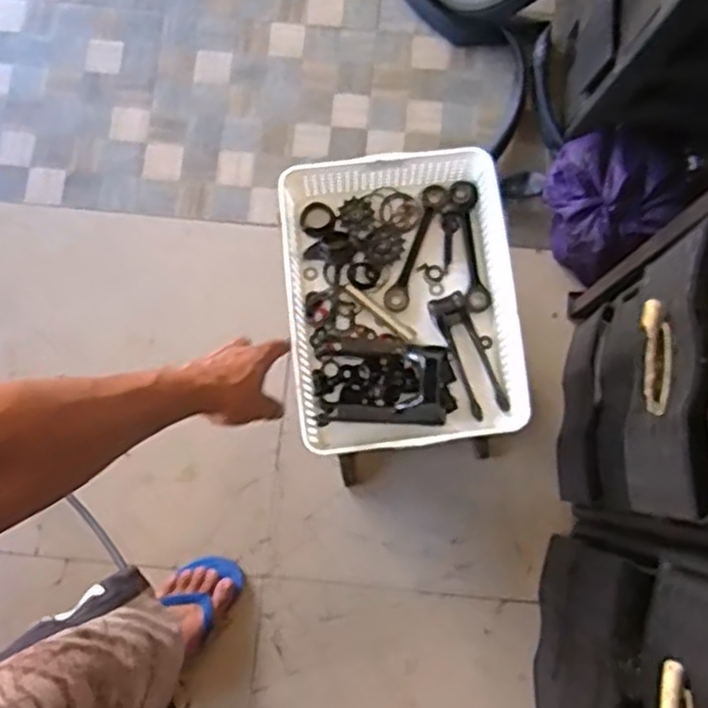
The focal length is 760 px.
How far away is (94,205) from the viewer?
1.390 meters

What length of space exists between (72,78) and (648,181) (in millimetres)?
1045

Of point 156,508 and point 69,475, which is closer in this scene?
point 69,475

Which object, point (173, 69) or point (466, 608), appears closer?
point (466, 608)

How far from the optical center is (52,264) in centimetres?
139.9

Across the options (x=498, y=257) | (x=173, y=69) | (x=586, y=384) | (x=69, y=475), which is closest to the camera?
(x=69, y=475)

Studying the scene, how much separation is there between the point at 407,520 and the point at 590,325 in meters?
0.445

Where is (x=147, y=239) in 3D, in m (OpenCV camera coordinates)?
(-0.377, -0.209, 1.390)

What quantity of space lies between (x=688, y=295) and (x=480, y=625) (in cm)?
72.0

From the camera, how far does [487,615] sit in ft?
4.092

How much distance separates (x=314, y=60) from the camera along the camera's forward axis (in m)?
1.425

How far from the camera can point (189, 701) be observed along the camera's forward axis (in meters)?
1.240

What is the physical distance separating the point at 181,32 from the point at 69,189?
36.3cm

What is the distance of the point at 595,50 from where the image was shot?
1.159 metres

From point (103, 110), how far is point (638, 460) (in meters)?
1.120

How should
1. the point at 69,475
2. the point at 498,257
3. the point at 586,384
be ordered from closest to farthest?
1. the point at 69,475
2. the point at 498,257
3. the point at 586,384

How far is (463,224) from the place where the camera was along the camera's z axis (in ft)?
3.025

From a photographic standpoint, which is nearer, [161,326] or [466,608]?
[466,608]

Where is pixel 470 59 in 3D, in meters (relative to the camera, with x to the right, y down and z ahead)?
(0.219, -0.556, 1.410)

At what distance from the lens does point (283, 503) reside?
1.286 metres

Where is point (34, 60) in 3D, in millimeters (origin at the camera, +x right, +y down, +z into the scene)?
(-594, -546, 1413)

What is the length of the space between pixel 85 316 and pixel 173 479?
363 millimetres

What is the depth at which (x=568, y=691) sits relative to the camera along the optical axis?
978mm
